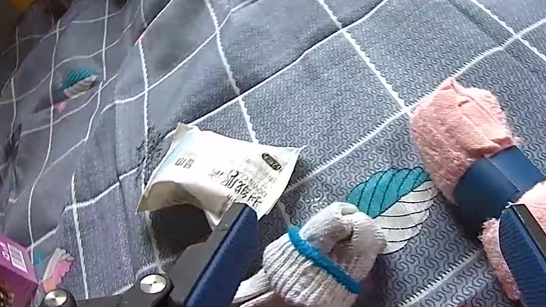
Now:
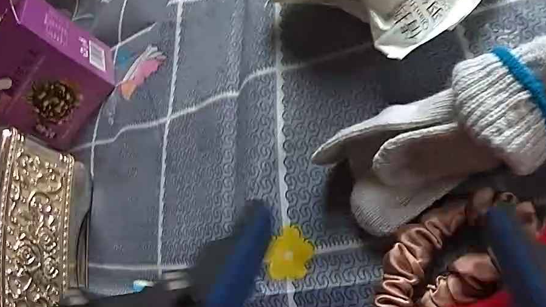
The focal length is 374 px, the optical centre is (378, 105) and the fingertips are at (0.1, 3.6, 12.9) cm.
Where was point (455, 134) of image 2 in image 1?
[274, 299]
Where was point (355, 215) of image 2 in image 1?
out of view
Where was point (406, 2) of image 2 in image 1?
[229, 200]
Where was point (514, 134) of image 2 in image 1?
[308, 292]
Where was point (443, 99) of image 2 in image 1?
[262, 274]
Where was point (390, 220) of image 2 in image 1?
out of view
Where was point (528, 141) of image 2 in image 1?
[323, 293]
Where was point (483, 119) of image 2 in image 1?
[284, 287]
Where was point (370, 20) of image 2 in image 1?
[208, 218]
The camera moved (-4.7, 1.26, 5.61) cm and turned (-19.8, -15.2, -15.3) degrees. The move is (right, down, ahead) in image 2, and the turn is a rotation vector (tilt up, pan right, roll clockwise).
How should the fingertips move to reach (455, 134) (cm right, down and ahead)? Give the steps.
In image 1: (274, 299)
Lens distortion: too large to triangulate
Depth by eye ≈ 13.5 cm
Right of the camera = (x - centre x) * depth / focal length = (455 - 378) * 13.5 / 374 = 2.8 cm
Down from the camera = (y - centre y) * depth / focal length = (134 - 105) * 13.5 / 374 = 1.0 cm
Offset = (right, down, depth) - fingertips = (2.8, 1.0, 13.5) - (0.1, 3.6, 12.9) = (2.7, -2.6, 0.6) cm
Between the fingers? no
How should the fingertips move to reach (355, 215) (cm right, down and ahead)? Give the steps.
In image 1: out of view, so can't triangulate
Depth by eye ≈ 16.1 cm
Right of the camera ≈ -1.0 cm
Down from the camera ≈ 4.9 cm
Offset = (right, down, depth) - fingertips = (-1.0, 4.9, 16.1) - (0.1, 3.6, 12.9) = (-1.1, 1.3, 3.2) cm
Between the fingers? no
